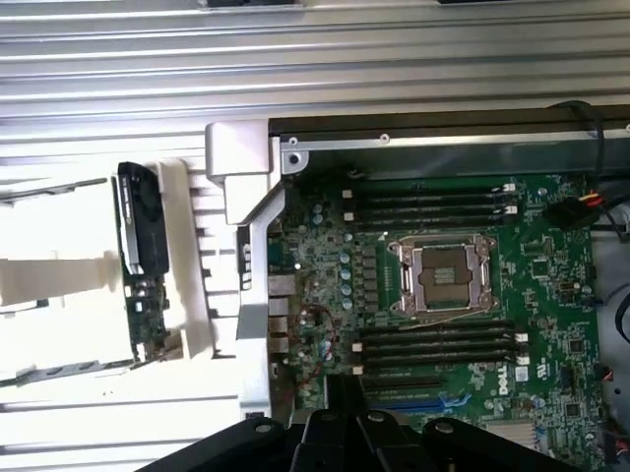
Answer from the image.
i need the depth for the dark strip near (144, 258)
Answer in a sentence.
The camera is separated from the dark strip near (144, 258) by 12.0 in.
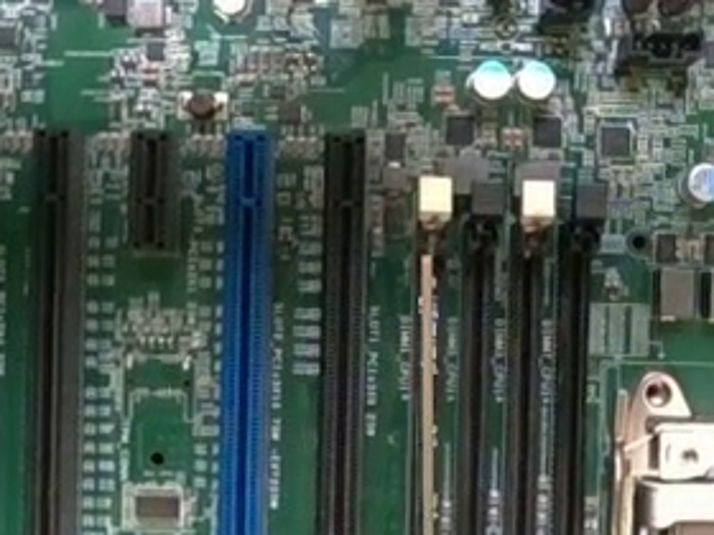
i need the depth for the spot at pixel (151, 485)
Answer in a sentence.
The camera is separated from the spot at pixel (151, 485) by 8.6 in.
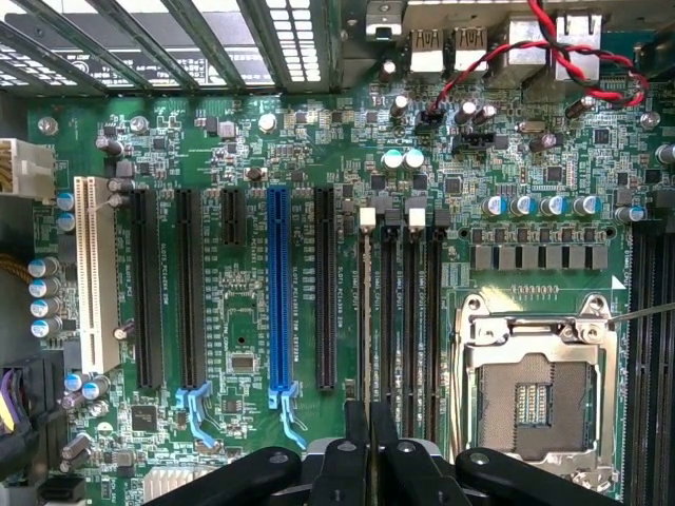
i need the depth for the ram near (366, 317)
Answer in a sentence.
The camera is separated from the ram near (366, 317) by 7.5 in.
